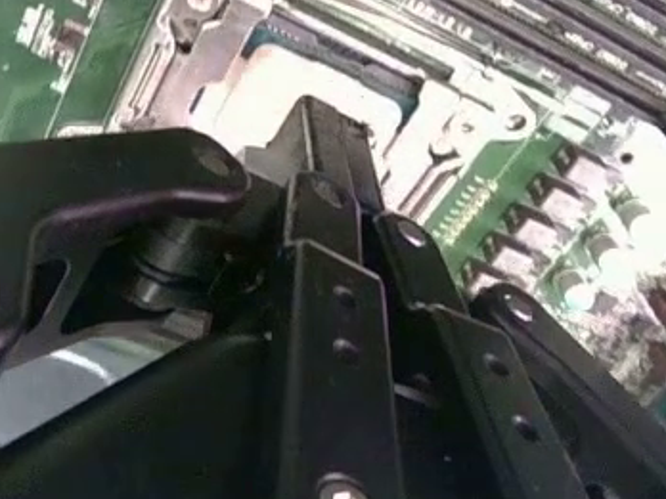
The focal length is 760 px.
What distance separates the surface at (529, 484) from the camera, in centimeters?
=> 7.9 centimeters or so.
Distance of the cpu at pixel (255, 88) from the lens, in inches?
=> Roughly 6.8 inches.
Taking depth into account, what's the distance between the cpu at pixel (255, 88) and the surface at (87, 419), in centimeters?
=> Somewhere around 11.7 centimeters.
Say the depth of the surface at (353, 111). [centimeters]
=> Estimated at 17.8 centimeters.
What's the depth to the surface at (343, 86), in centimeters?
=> 17.4 centimeters from the camera.
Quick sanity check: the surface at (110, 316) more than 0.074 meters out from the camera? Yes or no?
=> yes
